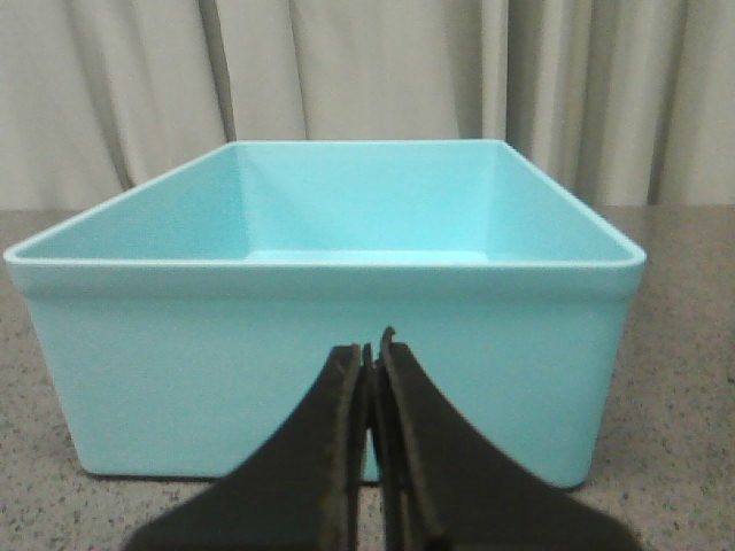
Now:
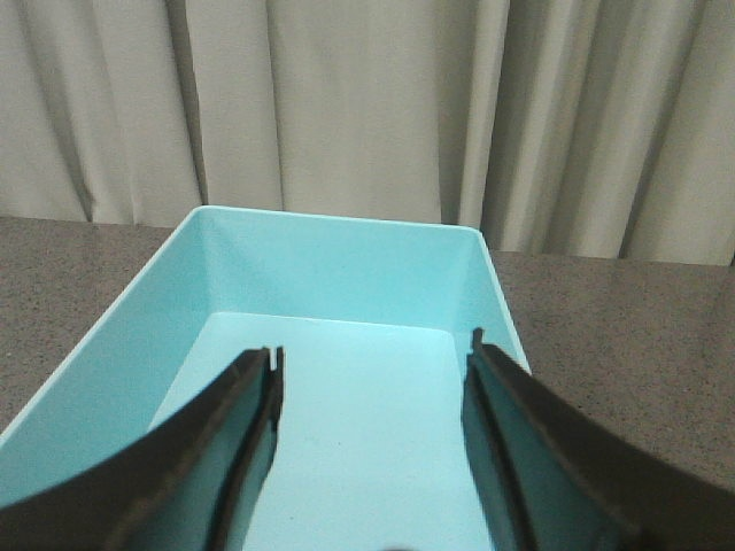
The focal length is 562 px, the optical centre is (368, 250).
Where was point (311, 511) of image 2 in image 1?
hidden
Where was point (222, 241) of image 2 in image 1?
[257, 177]
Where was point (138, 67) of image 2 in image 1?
[174, 52]
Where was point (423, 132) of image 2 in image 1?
[440, 89]
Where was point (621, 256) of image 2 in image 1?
[653, 206]
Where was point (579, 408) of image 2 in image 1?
hidden
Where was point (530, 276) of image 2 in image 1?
hidden
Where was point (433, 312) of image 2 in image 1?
[466, 233]
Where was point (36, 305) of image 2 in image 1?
hidden
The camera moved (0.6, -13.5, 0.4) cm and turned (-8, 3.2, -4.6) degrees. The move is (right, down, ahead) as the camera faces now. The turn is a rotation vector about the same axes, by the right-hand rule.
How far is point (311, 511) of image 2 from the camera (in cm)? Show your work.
Same point in image 1: hidden, so can't triangulate
Estimated depth ≈ 33.2 cm
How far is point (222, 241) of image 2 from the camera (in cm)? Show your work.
Same point in image 1: (257, 177)
Lens distortion: small
With the camera's turn undone = (257, 177) rotated by (8, -3.2, 4.6) degrees = (230, 83)
Disparity in y = 83 - 241 = -158 px
Pixels from centre = 83 - 250 = -167 px
Depth = (focal length * move down - pixels from centre * move ahead) / disparity = (562 * (-13.5) - (-167) * 0.4) / (-158) = (-7587 - (-66.8)) / (-158) = -7520.2 / (-158) = 47.6 cm
